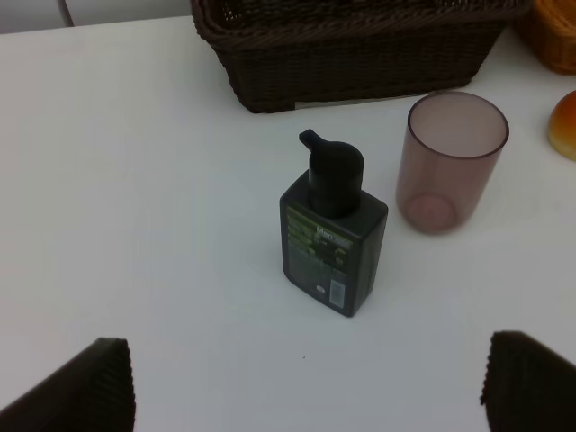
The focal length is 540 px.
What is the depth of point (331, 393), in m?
0.367
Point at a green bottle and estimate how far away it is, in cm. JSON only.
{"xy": [331, 238], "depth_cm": 33.2}
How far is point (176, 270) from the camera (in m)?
0.430
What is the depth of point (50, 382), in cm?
9.6
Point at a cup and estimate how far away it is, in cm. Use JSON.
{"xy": [450, 162], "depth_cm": 36.2}
